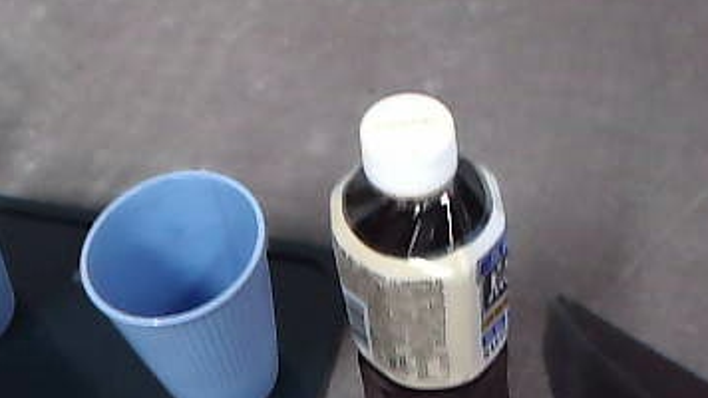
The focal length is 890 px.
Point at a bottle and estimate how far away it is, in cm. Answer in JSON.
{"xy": [418, 215], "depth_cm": 29.2}
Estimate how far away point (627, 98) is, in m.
0.55
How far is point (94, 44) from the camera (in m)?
0.68
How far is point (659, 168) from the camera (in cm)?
50.9
